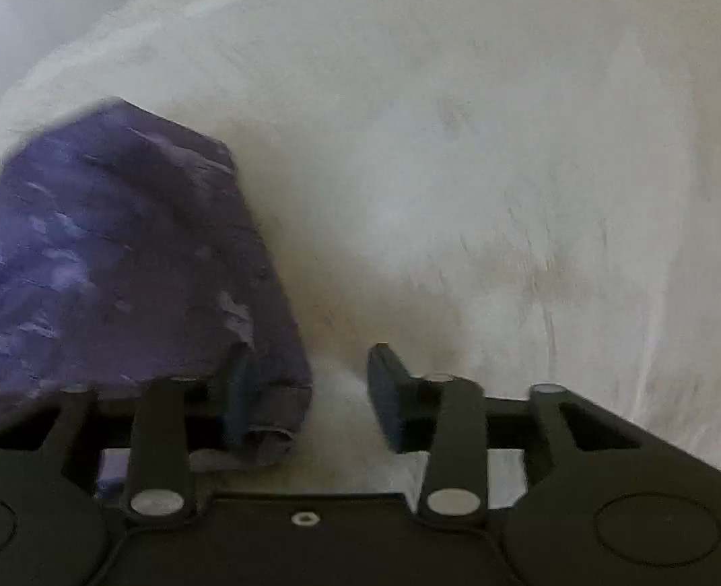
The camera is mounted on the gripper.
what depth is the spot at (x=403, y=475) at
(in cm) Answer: 11.8 cm
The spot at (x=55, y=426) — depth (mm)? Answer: 70 mm
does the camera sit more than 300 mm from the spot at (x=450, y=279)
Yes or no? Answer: no
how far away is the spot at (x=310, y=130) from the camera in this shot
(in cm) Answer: 24.3 cm
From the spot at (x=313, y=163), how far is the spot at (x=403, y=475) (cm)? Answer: 15.2 cm
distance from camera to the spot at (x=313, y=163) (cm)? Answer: 22.4 cm
